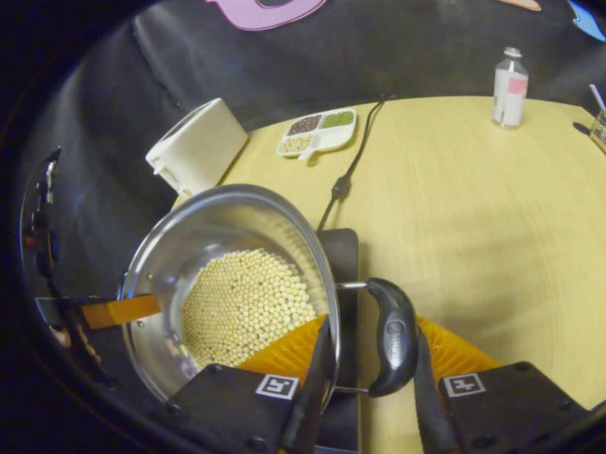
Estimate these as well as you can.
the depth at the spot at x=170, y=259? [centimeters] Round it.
Close to 25 cm.
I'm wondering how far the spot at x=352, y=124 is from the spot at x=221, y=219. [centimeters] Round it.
That's roughly 32 cm.
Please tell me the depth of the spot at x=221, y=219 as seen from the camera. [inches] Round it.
Around 9 in.
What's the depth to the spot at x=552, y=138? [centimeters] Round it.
Around 21 cm.
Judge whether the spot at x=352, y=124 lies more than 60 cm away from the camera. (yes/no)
No.
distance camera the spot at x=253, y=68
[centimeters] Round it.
Roughly 45 cm from the viewpoint.
